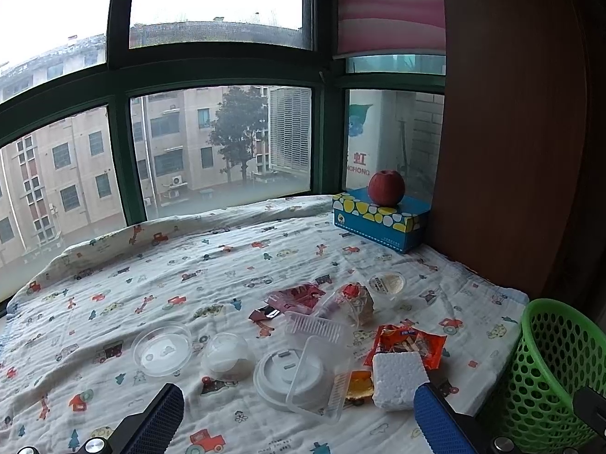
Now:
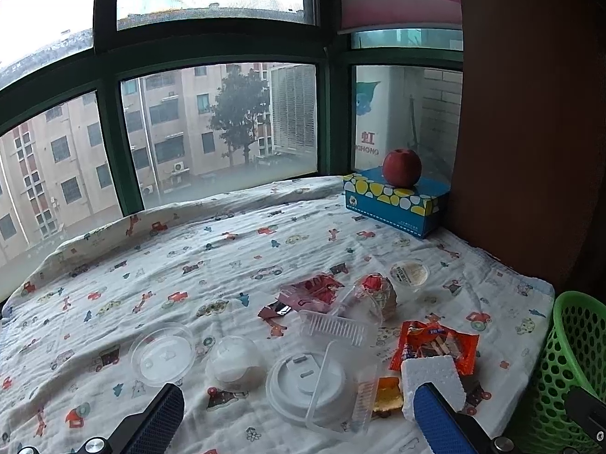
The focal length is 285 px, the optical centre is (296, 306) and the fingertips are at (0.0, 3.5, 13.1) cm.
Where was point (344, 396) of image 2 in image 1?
[322, 385]
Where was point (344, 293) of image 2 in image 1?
[325, 298]
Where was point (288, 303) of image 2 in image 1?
[276, 306]
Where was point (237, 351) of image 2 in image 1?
[230, 346]
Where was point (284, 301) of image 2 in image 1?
[272, 304]
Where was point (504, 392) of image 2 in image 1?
[471, 388]
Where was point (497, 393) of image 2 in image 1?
[464, 389]
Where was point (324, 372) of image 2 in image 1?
[304, 363]
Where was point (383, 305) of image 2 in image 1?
[360, 310]
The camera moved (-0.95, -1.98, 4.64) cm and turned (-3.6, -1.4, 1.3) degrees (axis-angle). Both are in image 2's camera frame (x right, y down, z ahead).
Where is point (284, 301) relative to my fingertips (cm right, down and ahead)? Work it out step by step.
Match in image 1: (272, 304)
Lens distortion: small
Corrected for the turn = (272, 304) rotated by (3.6, 1.4, -1.3) degrees = (279, 287)
Parallax in y = 287 - 301 = -14 px
Pixels from centre = 287 - 306 = -19 px
Depth = (focal length · move down - pixels from centre · move ahead) / parallax = (285 · (-1.98) - (-19) · 4.64) / (-14) = (-564.3 - (-88.16)) / (-14) = -476.14 / (-14) = 34.0 cm
Right of the camera = (x - centre x) · depth / focal length = (284 - 296) · 34.0 / 285 = -1.4 cm
Down from the camera = (y - centre y) · depth / focal length = (301 - 306) · 34.0 / 285 = -0.6 cm
Offset = (right, down, depth) - fingertips = (-1.4, -0.6, 34.0) - (0.0, 3.5, 13.1) = (-1.4, -4.1, 20.9) cm
Would closing now pinch that exact spot? no
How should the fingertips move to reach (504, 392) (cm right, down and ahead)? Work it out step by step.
Match in image 1: (471, 388)
Lens distortion: too large to triangulate
Depth by eye ≈ 24.6 cm
Right of the camera ≈ 23.5 cm
Down from the camera ≈ 9.8 cm
Offset = (right, down, depth) - fingertips = (23.5, 9.8, 24.6) - (0.0, 3.5, 13.1) = (23.5, 6.3, 11.5) cm
Would closing now pinch that exact spot? no
